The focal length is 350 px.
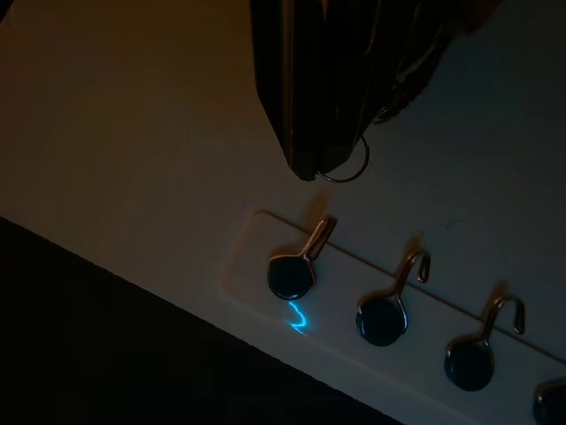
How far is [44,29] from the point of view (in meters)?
0.151

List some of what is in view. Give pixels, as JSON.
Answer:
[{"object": "key ring", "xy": [347, 169]}]

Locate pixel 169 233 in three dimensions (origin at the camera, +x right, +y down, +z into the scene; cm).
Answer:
(-4.9, 0.8, 15.5)

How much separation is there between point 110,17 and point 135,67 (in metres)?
0.023

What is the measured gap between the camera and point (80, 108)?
15.3cm

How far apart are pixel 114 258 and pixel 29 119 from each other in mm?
70

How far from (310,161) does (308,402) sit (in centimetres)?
12.1

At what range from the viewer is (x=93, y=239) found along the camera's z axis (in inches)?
6.19

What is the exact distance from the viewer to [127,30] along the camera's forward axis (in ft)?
0.489

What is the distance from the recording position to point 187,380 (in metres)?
0.161

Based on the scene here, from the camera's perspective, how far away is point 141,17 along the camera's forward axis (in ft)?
0.487

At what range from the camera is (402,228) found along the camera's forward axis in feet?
0.486

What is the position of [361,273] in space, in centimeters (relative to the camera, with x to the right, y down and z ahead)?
(3.4, 2.4, 15.1)

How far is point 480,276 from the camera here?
0.485ft

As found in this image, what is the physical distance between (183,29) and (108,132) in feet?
0.176
